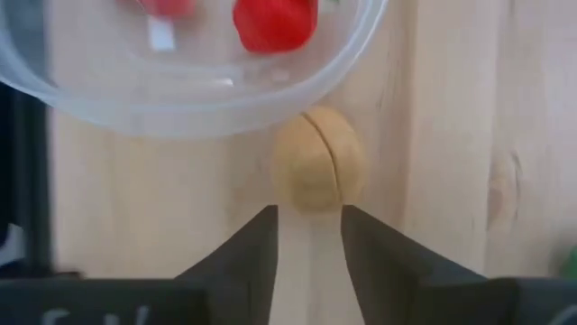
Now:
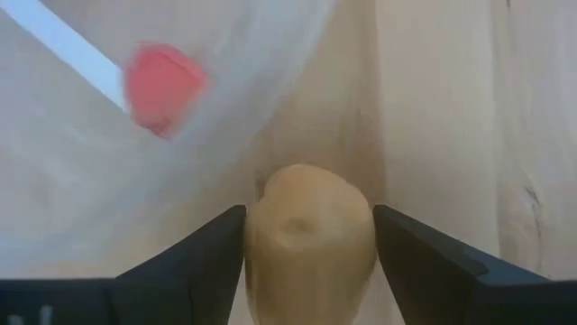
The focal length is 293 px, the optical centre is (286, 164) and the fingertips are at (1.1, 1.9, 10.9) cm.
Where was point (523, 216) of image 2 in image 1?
[506, 174]
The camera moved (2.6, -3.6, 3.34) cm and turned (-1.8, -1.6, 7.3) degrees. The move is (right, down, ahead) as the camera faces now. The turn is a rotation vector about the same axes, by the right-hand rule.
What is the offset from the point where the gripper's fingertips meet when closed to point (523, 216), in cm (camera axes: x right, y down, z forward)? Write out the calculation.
In image 1: (506, 174)
Lens distortion: small
Corrected for the turn = (506, 174) rotated by (1.8, 1.6, -7.3) degrees = (518, 136)
Parallax in y = 136 - 216 = -80 px
Pixels from centre = 136 - 164 = -28 px
Depth = (focal length * move down - pixels from centre * move ahead) / parallax = (293 * (-3.6) - (-28) * 3.34) / (-80) = (-1054.8 - (-93.52)) / (-80) = -961.28 / (-80) = 12.0 cm
Right of the camera ~ 9.9 cm
Down from the camera ~ 2.1 cm
From the fingertips = (right, down, depth) - fingertips = (9.9, 2.1, 12.0) - (1.1, 1.9, 10.9) = (8.8, 0.2, 1.1) cm
If I closed now, would that point be between the fingertips? no
